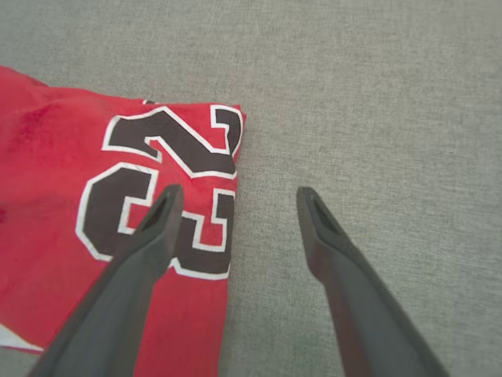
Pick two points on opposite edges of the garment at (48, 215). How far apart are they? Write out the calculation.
True span ≈ 14.3 cm
Edges: (28, 349), (68, 88)
Span in the image = sqrt((68 - 28)^2 + (349 - 88)^2) = 264 px
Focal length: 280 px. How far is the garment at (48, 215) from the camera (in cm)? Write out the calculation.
Depth = focal length * true span / span in the image = 280 * 14.3 / 264 = 15.2 cm
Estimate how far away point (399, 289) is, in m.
0.141
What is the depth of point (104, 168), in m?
0.131
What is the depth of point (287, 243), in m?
0.154
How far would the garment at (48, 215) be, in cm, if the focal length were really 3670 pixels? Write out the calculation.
Depth = focal length * true span / span in the image = 3670 * 14.3 / 264 = 198.8 cm
